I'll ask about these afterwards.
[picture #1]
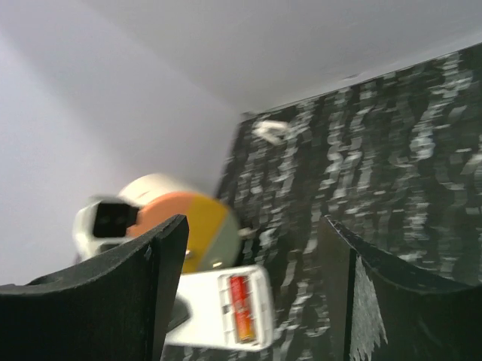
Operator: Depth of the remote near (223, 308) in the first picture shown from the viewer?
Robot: 9.0 inches.
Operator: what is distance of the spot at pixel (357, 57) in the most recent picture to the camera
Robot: 25.3 inches.
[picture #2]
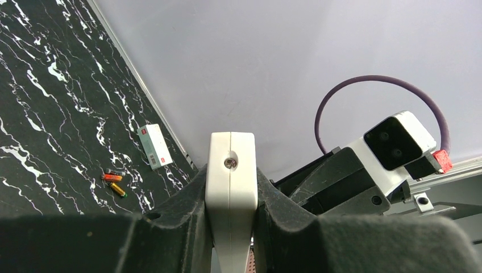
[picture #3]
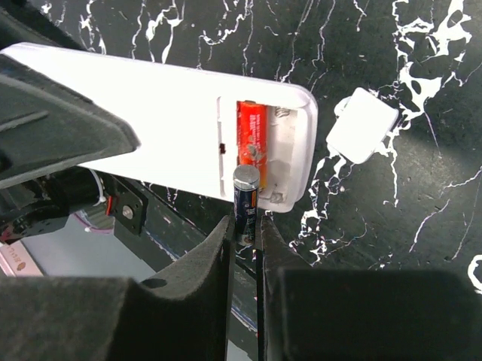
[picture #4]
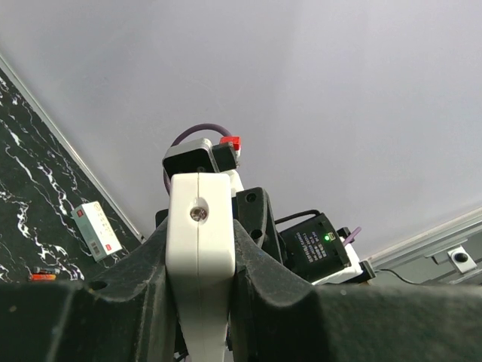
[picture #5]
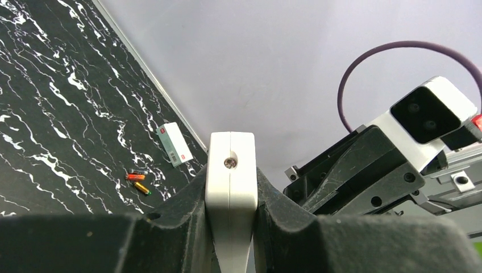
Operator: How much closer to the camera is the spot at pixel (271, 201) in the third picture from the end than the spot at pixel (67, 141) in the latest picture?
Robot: 11.7 inches.
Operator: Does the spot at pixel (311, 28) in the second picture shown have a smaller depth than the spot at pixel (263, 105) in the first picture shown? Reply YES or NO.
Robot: YES.
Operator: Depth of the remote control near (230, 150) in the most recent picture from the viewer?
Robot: 3.9 inches.
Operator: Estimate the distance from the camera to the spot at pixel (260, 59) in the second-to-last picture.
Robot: 27.3 inches.
